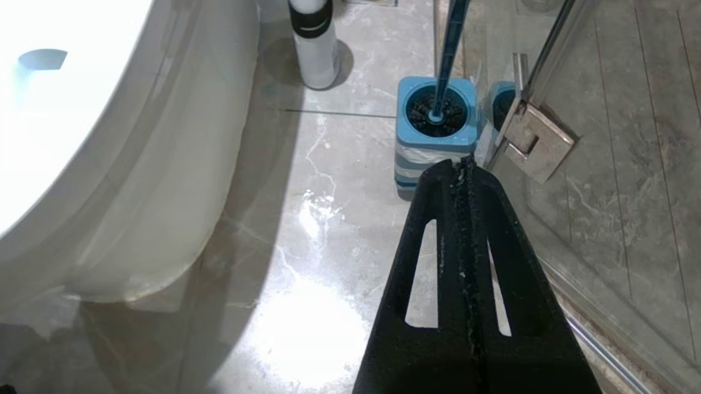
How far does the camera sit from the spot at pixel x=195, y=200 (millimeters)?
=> I'd estimate 677 mm.
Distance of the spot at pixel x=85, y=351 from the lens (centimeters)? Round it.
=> 72 cm from the camera.
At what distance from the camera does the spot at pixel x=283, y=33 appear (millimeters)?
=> 888 mm.
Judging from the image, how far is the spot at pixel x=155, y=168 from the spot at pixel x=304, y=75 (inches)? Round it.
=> Roughly 14 in in a straight line.
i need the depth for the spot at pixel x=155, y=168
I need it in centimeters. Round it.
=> It's 53 cm away.
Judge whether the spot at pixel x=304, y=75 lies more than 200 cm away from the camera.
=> no
